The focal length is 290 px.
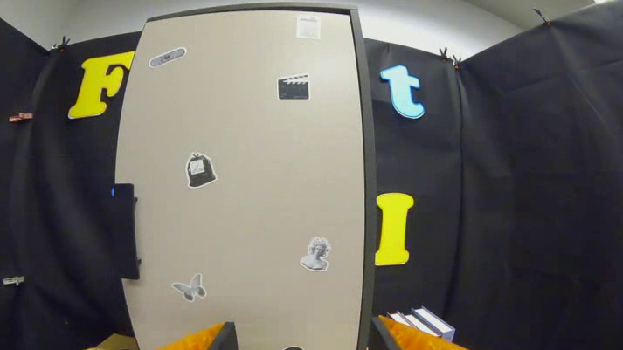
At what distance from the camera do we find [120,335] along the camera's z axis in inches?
23.27

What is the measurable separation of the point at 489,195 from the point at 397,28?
1151 mm

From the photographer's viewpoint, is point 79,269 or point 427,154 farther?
point 427,154

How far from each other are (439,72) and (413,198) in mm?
832

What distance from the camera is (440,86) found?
1352 mm

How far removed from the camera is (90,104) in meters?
0.682

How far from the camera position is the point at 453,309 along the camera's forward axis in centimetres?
112.4

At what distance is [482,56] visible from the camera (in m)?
1.139

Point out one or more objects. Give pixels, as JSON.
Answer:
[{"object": "closed cabinet door", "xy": [249, 209]}]

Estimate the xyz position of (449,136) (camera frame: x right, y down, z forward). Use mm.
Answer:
(701, -232, 1296)

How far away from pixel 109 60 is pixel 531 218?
1.690 m

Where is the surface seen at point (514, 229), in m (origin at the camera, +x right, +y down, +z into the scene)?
(0.851, 0.234, 0.927)

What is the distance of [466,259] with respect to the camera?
1.150m

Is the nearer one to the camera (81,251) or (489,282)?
(81,251)

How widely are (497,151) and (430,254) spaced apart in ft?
2.079

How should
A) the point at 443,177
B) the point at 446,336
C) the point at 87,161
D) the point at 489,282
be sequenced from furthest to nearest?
the point at 443,177, the point at 489,282, the point at 87,161, the point at 446,336

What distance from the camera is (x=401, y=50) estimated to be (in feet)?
4.389

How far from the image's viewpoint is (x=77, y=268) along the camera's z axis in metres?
0.583
